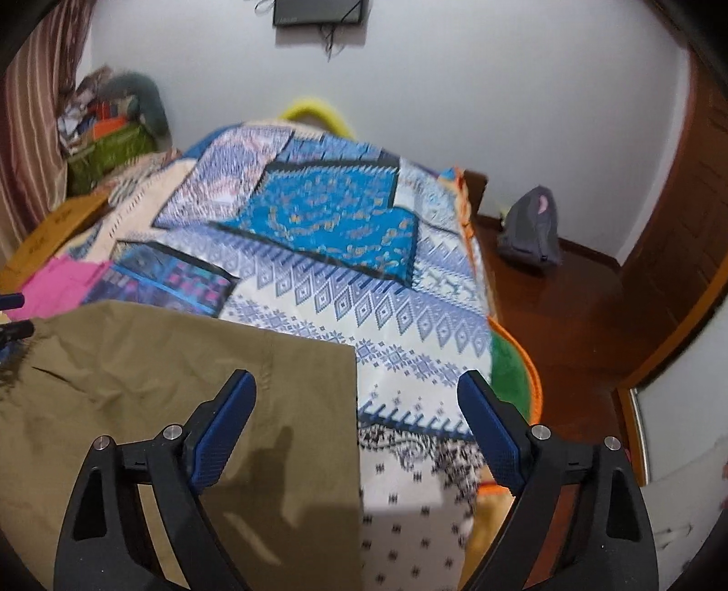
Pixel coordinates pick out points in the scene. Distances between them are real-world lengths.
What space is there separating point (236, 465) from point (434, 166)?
1481 millimetres

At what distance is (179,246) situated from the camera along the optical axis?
25.4 centimetres

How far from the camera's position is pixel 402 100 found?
105.7 centimetres

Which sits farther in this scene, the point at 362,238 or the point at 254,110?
the point at 254,110

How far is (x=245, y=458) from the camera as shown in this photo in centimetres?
13.5

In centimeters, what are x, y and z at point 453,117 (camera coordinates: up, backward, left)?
(87.8, -107.8, -46.5)

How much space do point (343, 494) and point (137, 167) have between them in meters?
1.200

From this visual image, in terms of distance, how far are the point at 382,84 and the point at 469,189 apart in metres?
0.756

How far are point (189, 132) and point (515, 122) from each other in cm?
177.1

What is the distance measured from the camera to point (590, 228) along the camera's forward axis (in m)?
1.322

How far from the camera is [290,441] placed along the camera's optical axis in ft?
0.510

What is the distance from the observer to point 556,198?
1256 mm

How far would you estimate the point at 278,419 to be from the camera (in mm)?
166

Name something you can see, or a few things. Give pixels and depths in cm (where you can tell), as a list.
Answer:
- pants (150,386)
- wooden floor (568,308): 106.9 cm
- grey backpack (530,231): 111.9 cm

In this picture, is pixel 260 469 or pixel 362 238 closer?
pixel 260 469

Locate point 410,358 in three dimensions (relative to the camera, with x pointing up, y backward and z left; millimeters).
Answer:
(-49, -239, -47)

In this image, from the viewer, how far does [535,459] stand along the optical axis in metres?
0.057

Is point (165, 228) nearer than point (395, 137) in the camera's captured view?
Yes
